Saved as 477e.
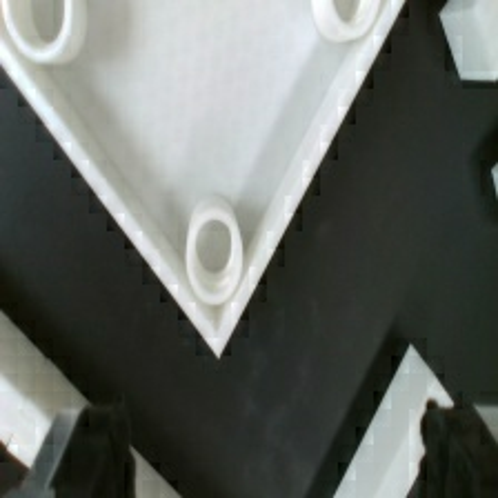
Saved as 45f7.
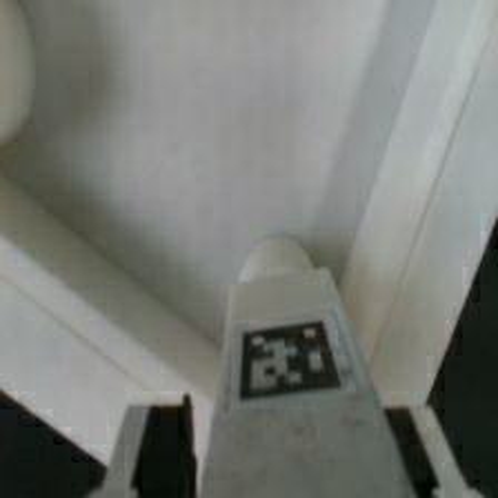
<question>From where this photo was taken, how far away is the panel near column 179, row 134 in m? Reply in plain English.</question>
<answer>The depth of the panel near column 179, row 134 is 0.128 m.</answer>
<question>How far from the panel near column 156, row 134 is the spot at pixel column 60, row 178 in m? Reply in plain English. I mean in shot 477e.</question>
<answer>A string stretched from the spot at pixel column 60, row 178 to the panel near column 156, row 134 would measure 0.057 m.</answer>
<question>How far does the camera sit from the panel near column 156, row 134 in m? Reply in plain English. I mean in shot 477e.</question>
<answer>Measured from the camera, the panel near column 156, row 134 is 0.206 m away.</answer>
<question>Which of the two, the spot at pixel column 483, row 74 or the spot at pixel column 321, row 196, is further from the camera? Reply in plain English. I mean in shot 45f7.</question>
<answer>Of the spot at pixel column 483, row 74 and the spot at pixel column 321, row 196, the one farther from the camera is the spot at pixel column 321, row 196.</answer>
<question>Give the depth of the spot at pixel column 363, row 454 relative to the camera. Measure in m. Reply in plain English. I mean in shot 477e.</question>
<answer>The spot at pixel column 363, row 454 appears at a camera distance of 0.256 m.</answer>
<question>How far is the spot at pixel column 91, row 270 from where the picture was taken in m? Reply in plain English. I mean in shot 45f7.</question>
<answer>As far as I can tell, the spot at pixel column 91, row 270 is 0.124 m from the camera.</answer>
